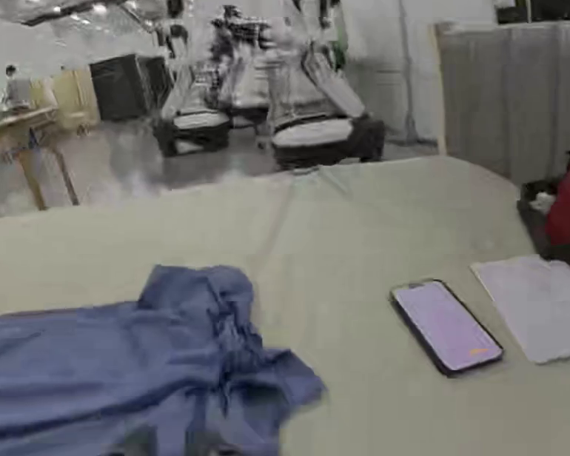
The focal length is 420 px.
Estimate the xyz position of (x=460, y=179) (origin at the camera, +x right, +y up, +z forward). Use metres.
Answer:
(0.415, 0.114, 0.944)

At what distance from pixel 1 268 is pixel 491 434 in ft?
2.88

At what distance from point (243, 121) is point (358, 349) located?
15.392ft

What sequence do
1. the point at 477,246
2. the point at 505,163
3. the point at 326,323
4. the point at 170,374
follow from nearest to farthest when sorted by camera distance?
the point at 170,374, the point at 326,323, the point at 477,246, the point at 505,163

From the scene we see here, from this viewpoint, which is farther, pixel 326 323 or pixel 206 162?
pixel 206 162

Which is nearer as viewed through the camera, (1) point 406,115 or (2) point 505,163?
(2) point 505,163

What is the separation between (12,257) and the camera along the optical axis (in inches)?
30.70

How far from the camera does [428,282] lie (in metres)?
0.56

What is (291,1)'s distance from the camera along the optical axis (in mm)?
2354

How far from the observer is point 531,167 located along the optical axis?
0.79 meters

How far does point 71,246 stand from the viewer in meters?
0.80

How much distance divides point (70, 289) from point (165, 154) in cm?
336.4

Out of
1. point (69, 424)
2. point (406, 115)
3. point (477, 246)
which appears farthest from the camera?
point (406, 115)

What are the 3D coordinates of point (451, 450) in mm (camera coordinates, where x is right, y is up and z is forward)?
(153, -182, 315)

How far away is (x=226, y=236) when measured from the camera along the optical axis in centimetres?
78.1

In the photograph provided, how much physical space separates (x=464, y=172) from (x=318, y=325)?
2.189 feet

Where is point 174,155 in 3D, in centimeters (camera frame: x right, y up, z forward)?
(-102.3, 69.9, 382.8)

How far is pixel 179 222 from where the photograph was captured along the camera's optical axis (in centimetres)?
88.3

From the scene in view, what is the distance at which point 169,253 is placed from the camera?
2.382 ft

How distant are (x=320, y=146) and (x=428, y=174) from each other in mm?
1546

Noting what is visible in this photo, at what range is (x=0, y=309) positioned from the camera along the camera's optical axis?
564 millimetres

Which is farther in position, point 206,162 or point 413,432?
point 206,162

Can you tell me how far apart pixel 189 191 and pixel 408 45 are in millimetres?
2723
